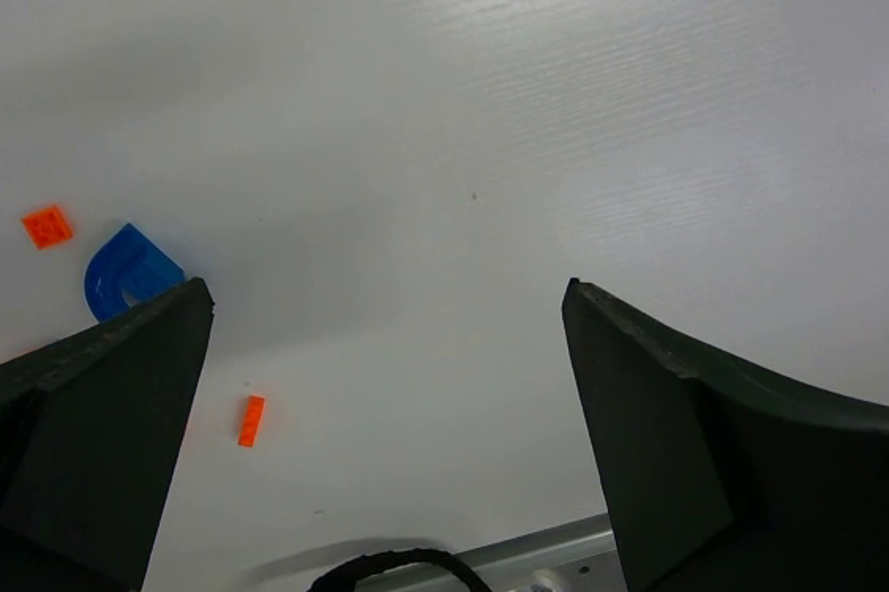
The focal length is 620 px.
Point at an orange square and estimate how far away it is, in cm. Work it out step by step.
Location: (48, 224)
Edges: (38, 209), (55, 243)
Apparent span = √((55 - 38)² + (243 - 209)²) = 38 px
True span ≈ 1.7 cm
Depth = focal length × true span / apparent span = 620 × 1.7 / 38 = 27.7 cm
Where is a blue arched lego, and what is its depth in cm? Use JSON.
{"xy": [122, 272], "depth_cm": 27.2}
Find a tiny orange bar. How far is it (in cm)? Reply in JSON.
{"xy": [250, 420], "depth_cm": 30.8}
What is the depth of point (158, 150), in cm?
27.0
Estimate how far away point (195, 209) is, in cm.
27.9
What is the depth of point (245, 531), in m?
0.335
